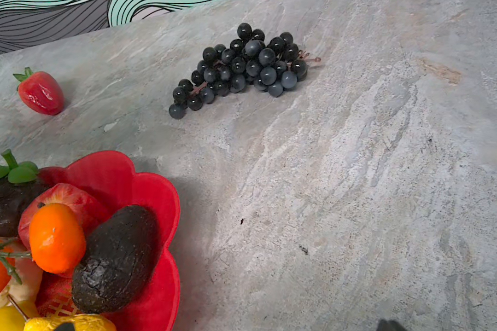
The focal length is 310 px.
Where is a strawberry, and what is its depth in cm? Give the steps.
Pixel: (41, 92)
Opposite edges: (22, 100), (57, 83)
Size in pixels = sqrt((57 - 22)**2 + (100 - 83)**2) = 39 px
Real size ~ 5.8 cm
Distance from the camera = focal length * real size / size in pixels = 310 * 5.8 / 39 = 46.1 cm
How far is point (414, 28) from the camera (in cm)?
38.2
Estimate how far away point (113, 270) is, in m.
0.221
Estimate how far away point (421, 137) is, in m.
0.284
